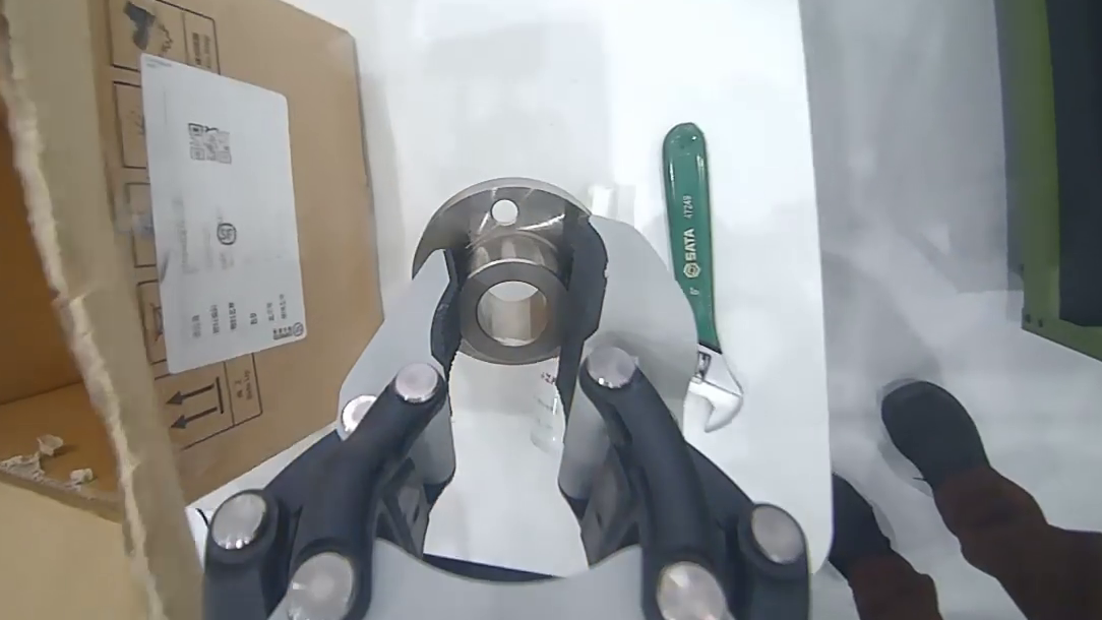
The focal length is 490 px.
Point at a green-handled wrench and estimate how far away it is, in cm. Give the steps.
Pixel: (715, 382)
Edge pixels: (677, 125), (722, 426)
Apparent span = √((722 − 677)² + (426 − 125)²) = 304 px
Actual span ≈ 15.2 cm
Depth = focal length × actual span ÷ apparent span = 490 × 15.2 ÷ 304 = 24.5 cm
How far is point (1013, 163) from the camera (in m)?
0.640
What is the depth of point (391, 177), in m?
0.314
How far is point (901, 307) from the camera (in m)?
0.710
